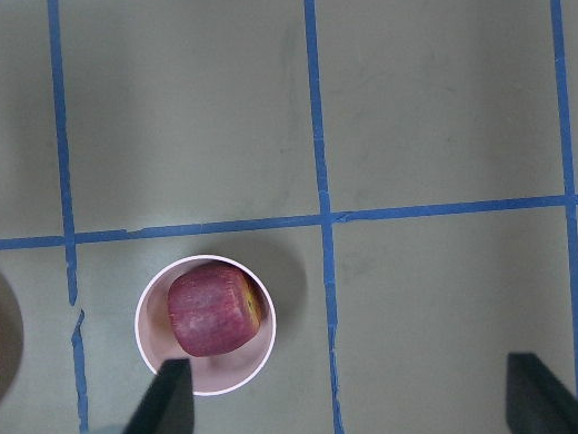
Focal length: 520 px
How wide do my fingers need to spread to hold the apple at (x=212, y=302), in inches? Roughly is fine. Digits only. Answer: 3
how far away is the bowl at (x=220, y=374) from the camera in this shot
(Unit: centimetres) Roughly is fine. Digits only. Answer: 46
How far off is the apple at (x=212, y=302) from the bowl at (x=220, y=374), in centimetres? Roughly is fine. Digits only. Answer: 8
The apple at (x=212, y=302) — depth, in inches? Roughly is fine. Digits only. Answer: 17
